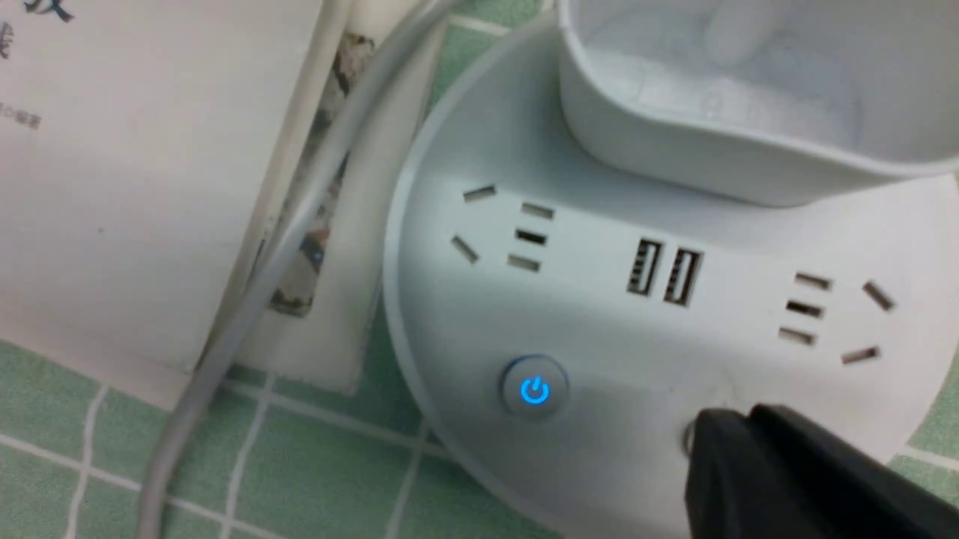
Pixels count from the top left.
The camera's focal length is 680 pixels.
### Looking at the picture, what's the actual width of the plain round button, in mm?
about 15 millimetres

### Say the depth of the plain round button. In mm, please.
about 158 millimetres

